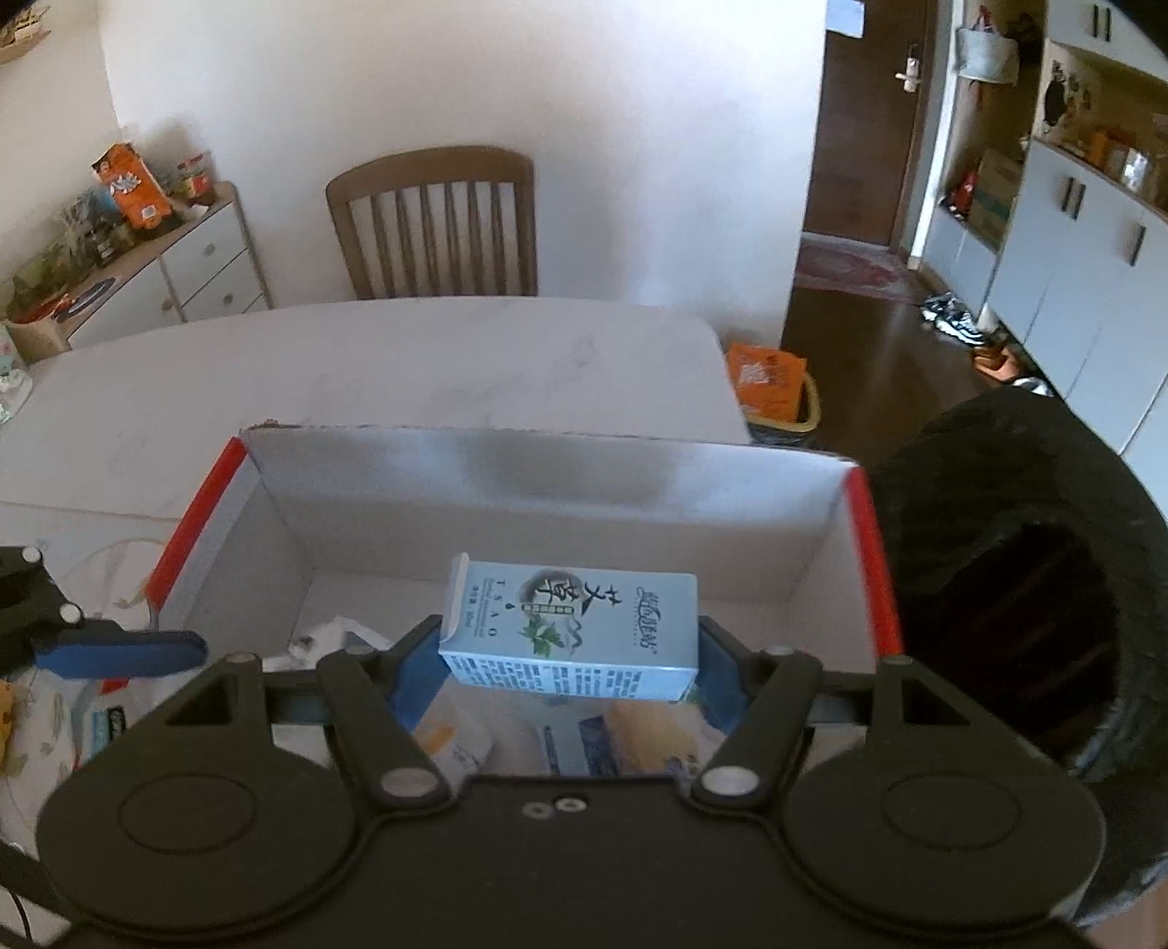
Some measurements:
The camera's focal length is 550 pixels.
Would a 20 millimetres slot accommodate the blue carton at 553,631 widthwise? Answer yes or no. no
depth of the blue carton at 553,631
Tell me briefly. 127 millimetres.
The blue carton at 553,631 — real length? Tell me briefly. I'd say 62 millimetres.
